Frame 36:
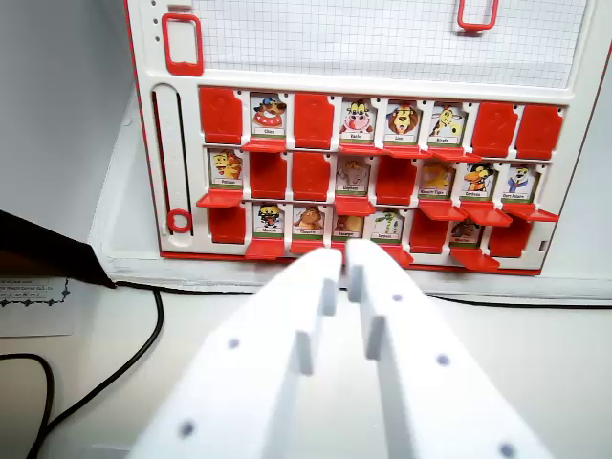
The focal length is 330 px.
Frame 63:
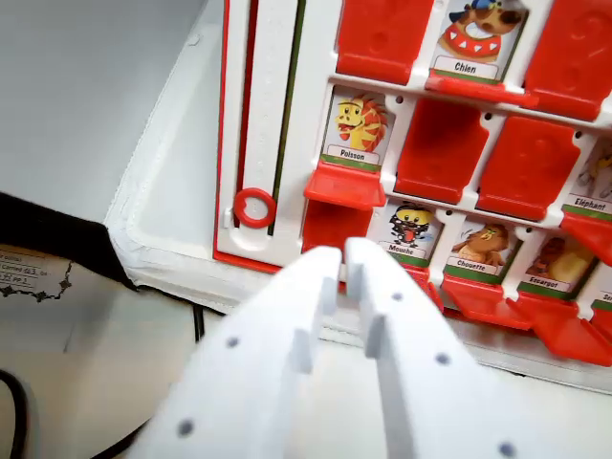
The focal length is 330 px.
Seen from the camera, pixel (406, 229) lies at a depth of 14.9 cm.
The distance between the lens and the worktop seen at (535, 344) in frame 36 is 27.2 cm.
